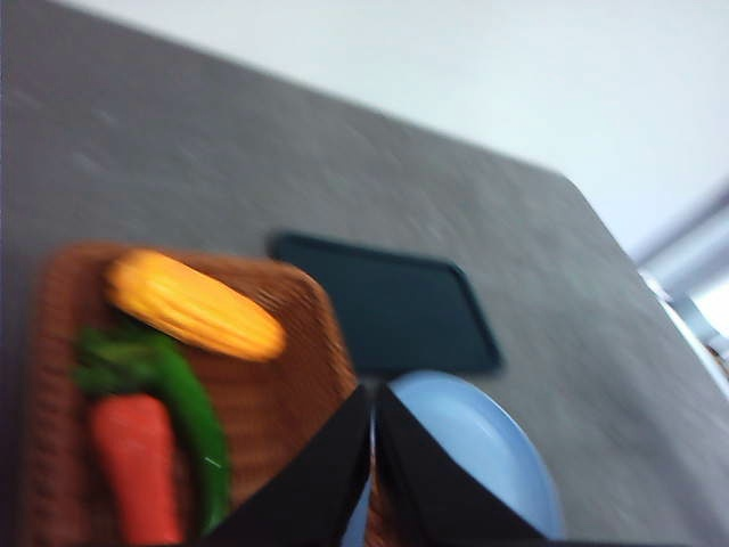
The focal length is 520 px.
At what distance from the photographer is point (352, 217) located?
0.63m

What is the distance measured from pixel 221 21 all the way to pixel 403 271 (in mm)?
405

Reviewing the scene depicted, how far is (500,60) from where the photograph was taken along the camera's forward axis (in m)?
0.88

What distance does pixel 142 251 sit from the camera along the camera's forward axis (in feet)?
1.13

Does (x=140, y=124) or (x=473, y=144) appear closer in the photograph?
(x=140, y=124)

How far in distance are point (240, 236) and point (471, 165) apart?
0.56 metres

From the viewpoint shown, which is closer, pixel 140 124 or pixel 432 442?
pixel 432 442

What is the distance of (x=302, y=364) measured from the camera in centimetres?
40.2

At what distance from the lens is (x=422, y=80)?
856 mm

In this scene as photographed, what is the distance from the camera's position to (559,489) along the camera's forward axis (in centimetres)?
53.1

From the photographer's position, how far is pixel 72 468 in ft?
0.90

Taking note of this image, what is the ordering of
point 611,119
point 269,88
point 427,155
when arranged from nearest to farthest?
point 269,88 → point 427,155 → point 611,119

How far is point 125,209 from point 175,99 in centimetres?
19.7

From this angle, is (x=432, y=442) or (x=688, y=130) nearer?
(x=432, y=442)

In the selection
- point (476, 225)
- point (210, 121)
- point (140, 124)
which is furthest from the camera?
point (476, 225)

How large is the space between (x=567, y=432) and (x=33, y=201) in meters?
0.57

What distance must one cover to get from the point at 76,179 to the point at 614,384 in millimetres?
690

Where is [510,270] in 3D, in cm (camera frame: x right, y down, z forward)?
(19.6, -0.3, 76.9)

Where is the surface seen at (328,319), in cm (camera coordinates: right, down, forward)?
(-4.0, 3.7, 40.9)

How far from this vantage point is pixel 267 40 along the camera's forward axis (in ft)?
2.35

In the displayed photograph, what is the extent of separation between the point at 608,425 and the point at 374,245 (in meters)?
0.37

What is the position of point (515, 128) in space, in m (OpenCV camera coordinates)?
(0.269, -0.285, 1.023)

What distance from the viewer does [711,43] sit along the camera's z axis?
1.01m
